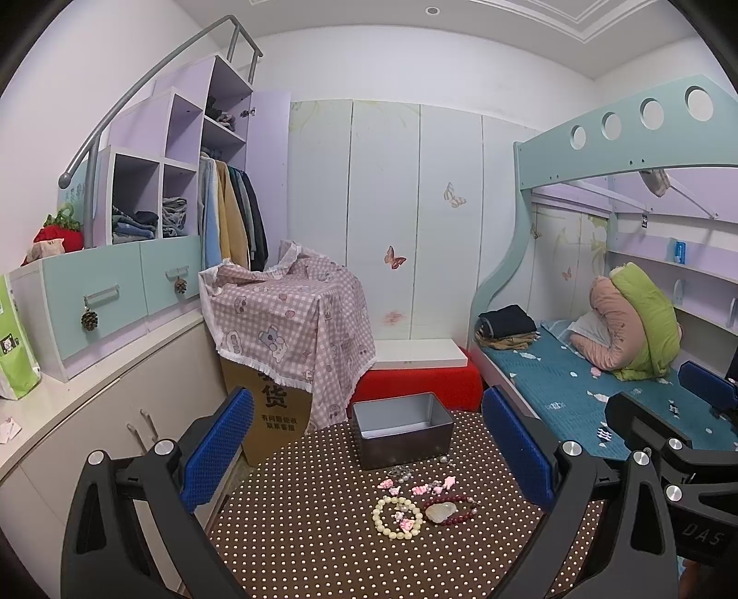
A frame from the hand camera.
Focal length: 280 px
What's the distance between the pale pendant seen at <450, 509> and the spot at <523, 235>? 169.6 centimeters
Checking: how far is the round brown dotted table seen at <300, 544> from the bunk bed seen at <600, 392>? 132.7 centimeters
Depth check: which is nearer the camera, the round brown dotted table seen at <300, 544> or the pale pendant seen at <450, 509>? The round brown dotted table
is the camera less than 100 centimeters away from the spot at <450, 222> No
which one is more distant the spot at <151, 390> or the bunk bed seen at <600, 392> The bunk bed seen at <600, 392>
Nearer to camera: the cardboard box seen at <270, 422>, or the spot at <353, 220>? The cardboard box seen at <270, 422>
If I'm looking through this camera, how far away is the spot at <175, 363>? 72.8 centimeters
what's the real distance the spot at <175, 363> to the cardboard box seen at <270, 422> 49.2 centimeters
